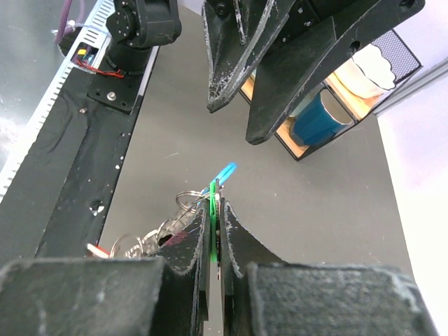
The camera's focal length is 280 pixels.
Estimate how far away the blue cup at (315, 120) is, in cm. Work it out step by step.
Actual size ≈ 7.9 cm
Endpoints: (305, 107), (330, 138)
Size in pixels = √((330 − 305)² + (138 − 107)²) = 40 px
Distance from the camera = focal length × actual size / size in pixels = 280 × 7.9 / 40 = 55.3 cm
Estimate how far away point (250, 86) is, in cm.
60.9
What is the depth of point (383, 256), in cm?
62.8
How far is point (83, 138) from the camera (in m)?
0.392
